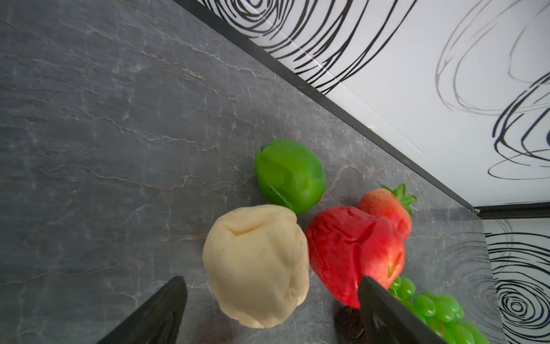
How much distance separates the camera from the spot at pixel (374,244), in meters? 0.13 meters, roughly.
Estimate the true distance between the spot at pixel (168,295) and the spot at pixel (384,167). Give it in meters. approx 0.32 meters
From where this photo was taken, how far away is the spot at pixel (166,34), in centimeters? 16 centimeters, roughly.
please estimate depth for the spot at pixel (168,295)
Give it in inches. Somewhere near 3 inches.
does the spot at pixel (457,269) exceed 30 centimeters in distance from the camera Yes
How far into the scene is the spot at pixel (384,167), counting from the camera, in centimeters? That's 30 centimeters.
